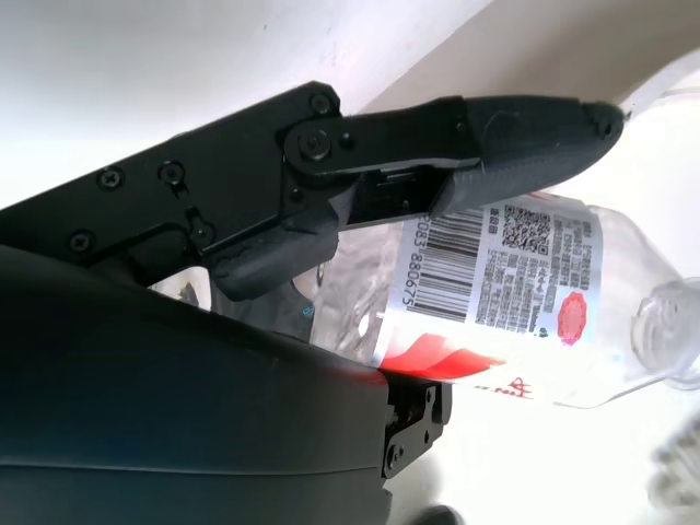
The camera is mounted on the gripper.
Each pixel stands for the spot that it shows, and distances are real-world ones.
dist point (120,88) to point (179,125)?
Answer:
0.07 meters
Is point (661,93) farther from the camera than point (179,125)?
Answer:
yes
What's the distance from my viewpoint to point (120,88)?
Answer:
0.22 meters
